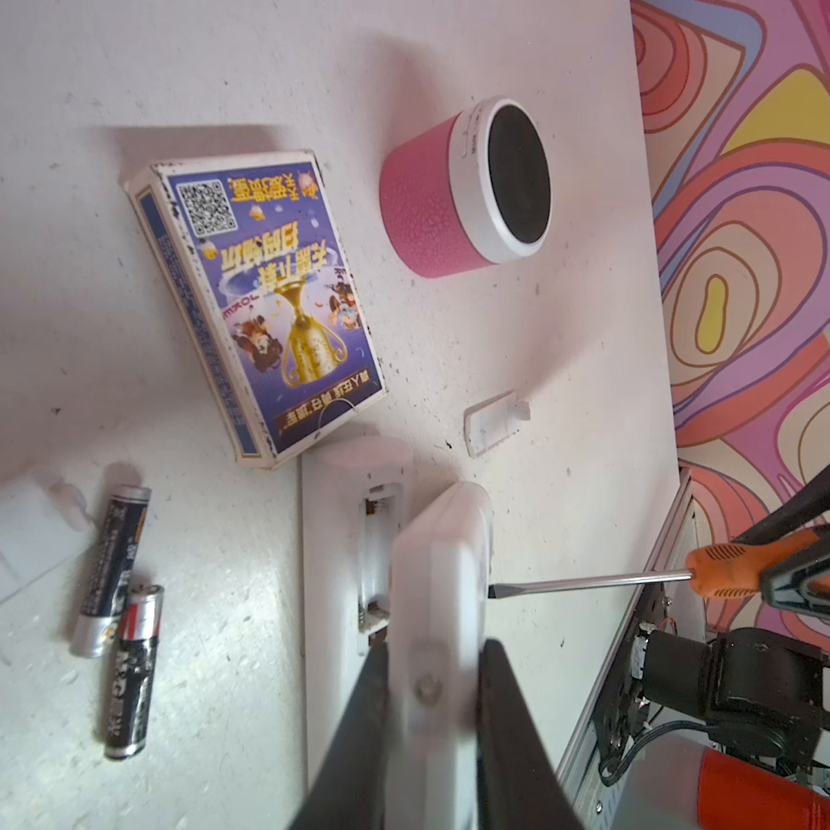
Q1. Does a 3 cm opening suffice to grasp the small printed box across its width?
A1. No.

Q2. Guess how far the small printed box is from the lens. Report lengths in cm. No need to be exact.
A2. About 14 cm.

